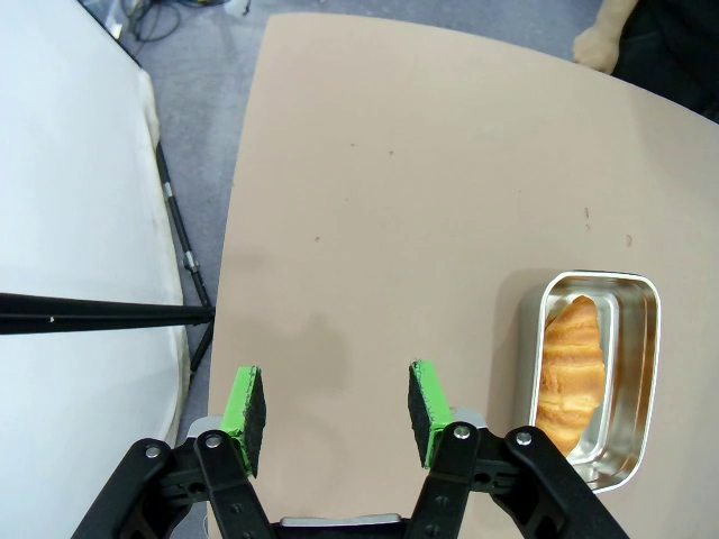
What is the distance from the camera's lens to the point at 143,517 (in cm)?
7.7

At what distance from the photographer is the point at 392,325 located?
324 mm

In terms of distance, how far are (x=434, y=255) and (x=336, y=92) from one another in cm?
16.7

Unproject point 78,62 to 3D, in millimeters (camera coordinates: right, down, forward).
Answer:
(-721, -570, 795)

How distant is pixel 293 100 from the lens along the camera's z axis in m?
0.34

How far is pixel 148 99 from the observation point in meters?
1.19

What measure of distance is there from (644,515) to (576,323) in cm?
27.2

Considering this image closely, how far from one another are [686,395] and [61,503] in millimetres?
917

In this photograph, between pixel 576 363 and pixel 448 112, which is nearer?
pixel 576 363

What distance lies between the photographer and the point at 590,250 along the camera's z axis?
1.087ft

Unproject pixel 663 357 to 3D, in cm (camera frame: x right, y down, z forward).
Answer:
(31.9, 8.1, 32.6)

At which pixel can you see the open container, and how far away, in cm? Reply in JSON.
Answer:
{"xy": [634, 381], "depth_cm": 29.4}

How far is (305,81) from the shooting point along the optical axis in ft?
1.10

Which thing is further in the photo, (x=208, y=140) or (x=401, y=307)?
(x=208, y=140)

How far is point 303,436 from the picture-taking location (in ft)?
1.04

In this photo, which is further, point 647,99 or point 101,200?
point 101,200

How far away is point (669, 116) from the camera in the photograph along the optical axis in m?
0.34

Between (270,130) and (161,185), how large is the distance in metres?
1.02
